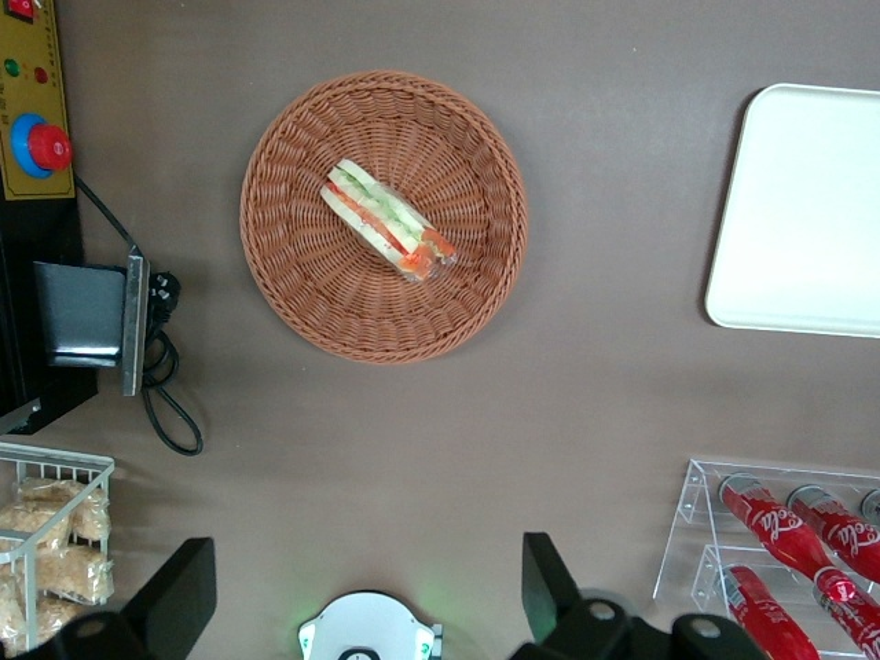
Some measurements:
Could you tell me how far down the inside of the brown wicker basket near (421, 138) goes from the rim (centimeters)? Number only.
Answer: 4
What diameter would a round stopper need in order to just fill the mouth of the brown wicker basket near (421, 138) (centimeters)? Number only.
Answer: 27
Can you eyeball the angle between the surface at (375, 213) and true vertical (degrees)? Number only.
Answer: 47
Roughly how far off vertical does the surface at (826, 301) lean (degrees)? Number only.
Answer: 90
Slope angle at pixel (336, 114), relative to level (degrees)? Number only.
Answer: 53
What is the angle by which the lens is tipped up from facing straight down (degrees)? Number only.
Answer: 15
